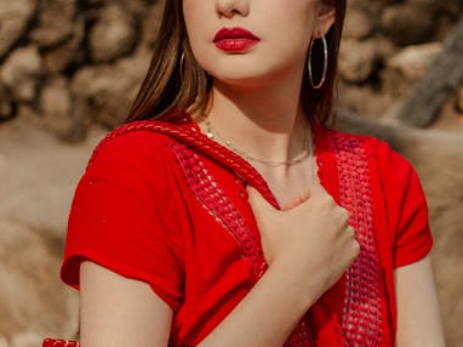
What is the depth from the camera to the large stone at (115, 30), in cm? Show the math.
Opposite edges: (111, 5), (111, 62)
Physical size across the line of sight: about 29.3 cm
Size in pixels = 62 - 5 = 57 px
Focal length: about 1460 px
Distance = focal length * physical size / size in pixels = 1460 * 29.3 / 57 = 750.5 cm
